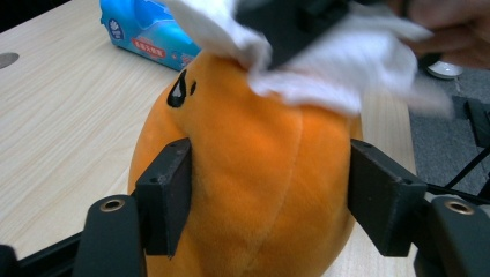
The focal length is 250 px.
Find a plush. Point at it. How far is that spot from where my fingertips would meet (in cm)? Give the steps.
Where the fingertips would meet: at (266, 155), depth ≈ 11.4 cm
Plush: at (267, 227), depth ≈ 7.3 cm
Ahead = object depth - fingertip depth = 7.3 - 11.4 = -4.1 cm
Right of the fingertips ≈ -0.3 cm
Down from the fingertips ≈ 1.9 cm
Straight-line distance = √(ahead² + right² + down²) = √((-4.1)² + (-0.3)² + 1.9²) = 4.5 cm
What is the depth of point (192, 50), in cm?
25.7
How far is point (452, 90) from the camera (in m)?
1.222
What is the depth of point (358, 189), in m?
0.084
